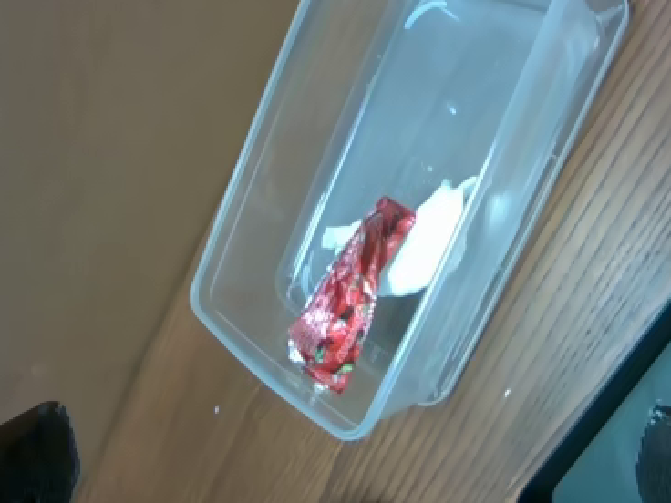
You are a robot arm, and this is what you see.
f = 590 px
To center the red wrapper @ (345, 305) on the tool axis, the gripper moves 0.8 centimeters left and 15.4 centimeters down.
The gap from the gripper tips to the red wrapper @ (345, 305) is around 31.8 centimeters.
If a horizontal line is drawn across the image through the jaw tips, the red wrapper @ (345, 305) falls above it.
